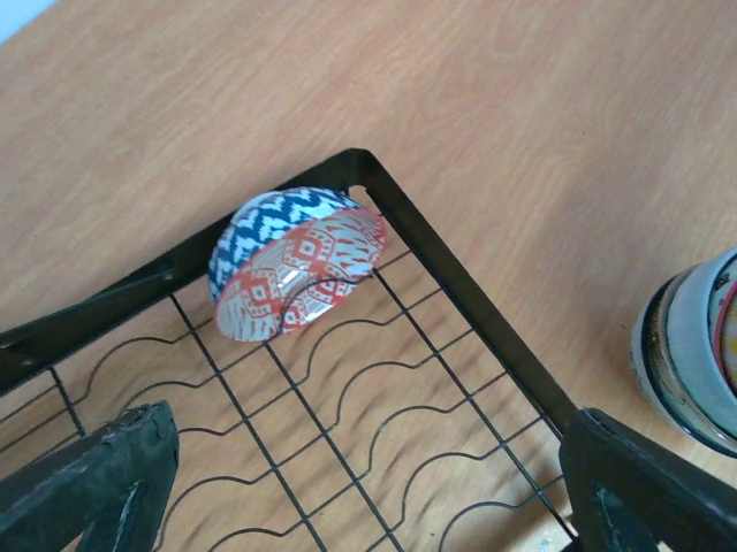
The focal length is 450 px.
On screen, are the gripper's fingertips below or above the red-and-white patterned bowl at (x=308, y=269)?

Below.

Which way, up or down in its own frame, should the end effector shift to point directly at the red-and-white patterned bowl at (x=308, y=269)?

Down.

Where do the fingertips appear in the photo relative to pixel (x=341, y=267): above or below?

Below.

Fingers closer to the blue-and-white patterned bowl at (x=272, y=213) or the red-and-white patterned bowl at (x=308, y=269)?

The blue-and-white patterned bowl.

